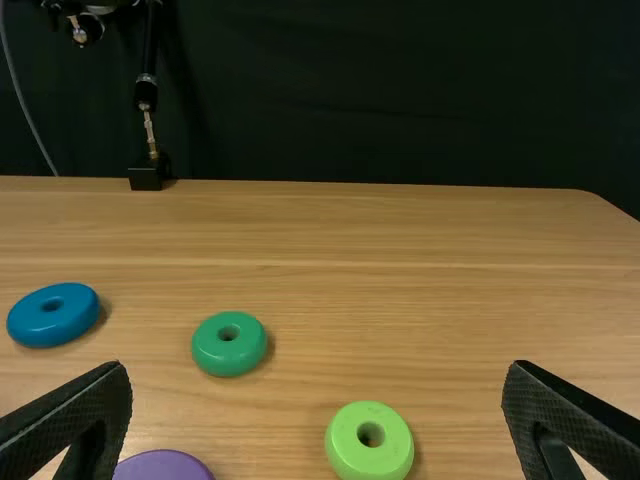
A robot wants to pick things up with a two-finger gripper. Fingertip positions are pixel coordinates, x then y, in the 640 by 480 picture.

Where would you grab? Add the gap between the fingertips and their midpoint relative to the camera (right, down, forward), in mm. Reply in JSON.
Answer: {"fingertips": [[179, 358], [280, 341]], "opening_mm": 79, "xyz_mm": [-65, 86, 307]}

